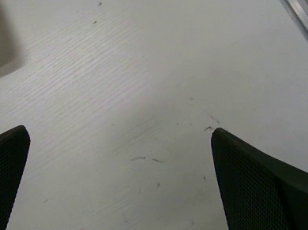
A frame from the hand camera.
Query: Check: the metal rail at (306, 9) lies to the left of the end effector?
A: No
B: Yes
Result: A
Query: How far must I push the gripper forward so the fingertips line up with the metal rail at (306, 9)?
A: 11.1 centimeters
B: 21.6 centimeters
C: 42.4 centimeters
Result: B
